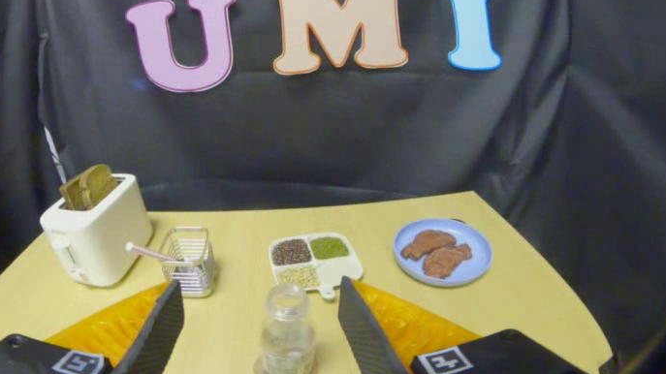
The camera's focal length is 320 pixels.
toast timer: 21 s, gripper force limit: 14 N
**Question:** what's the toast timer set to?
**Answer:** The toast timer is set to 21 s.

**Question:** Check which of the spot at pixel (217, 353) and the bottle located at (288, 336) is farther from the camera.
**Answer:** The spot at pixel (217, 353) is further.

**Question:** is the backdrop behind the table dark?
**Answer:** Yes, it's black.

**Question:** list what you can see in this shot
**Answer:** A white toaster with bread-like slices, a small wire basket with a pink-handled tool, a divided tray of grains, a clear bottle, a blue plate with two brown pieces of food, a light wood table, a black backdrop with big letters, and the gripper fingers.

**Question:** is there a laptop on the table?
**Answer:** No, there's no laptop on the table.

